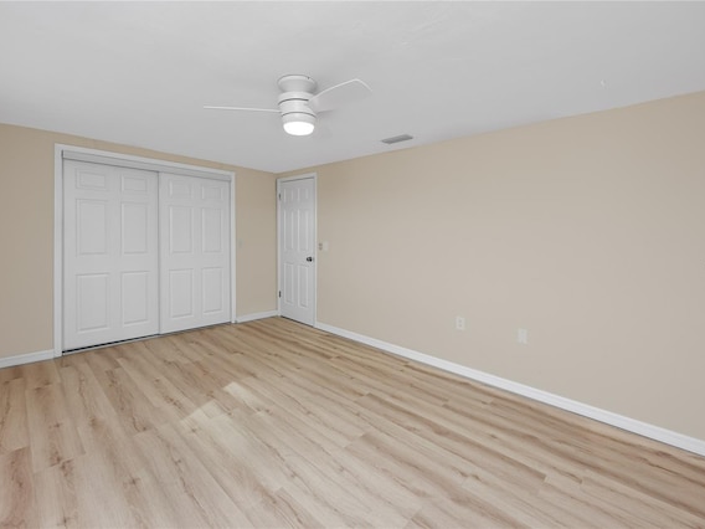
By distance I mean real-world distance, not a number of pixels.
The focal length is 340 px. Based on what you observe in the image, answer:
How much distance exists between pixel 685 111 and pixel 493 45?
146 cm

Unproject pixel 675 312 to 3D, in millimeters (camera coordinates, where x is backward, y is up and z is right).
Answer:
(-2203, -308, 2087)

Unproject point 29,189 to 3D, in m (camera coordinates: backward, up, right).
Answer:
(-3.28, 0.72, -3.10)

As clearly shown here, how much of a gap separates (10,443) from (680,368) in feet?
13.8

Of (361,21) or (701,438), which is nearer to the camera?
(361,21)

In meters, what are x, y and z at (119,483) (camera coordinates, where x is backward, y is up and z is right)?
(-1.76, -1.13, -1.20)

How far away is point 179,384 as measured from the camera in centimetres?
294

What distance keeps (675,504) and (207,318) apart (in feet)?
15.4

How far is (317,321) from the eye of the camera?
473cm

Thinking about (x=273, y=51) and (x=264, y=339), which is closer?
(x=273, y=51)

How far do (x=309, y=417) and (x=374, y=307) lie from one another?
1.79m

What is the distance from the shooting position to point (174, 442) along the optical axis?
212cm

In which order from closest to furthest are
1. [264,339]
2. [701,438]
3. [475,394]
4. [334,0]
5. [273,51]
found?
1. [334,0]
2. [273,51]
3. [701,438]
4. [475,394]
5. [264,339]

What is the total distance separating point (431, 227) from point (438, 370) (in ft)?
4.66

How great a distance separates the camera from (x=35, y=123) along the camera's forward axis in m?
3.10

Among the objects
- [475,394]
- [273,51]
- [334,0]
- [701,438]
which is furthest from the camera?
[475,394]

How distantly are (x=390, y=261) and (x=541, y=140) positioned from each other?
1826 mm

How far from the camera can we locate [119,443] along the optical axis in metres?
2.09

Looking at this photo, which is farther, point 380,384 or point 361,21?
point 380,384

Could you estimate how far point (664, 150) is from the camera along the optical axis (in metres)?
2.21

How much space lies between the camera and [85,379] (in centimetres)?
300

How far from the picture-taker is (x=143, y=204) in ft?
13.4

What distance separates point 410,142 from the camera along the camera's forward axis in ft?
11.1
